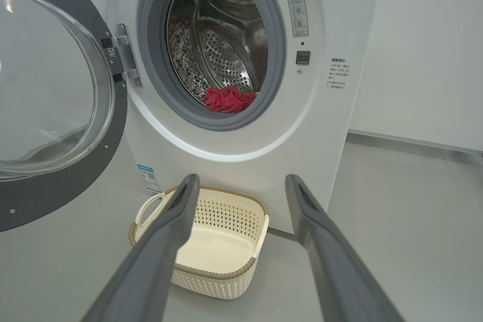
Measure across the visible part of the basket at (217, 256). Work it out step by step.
True span ≈ 22.8 cm
Opposite edges: (206, 294), (236, 192)
Span in pixels = √((236 - 206)² + (294 - 192)²) = 106 px
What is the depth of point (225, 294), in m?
0.431
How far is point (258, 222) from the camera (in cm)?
53.8
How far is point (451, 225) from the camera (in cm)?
60.2
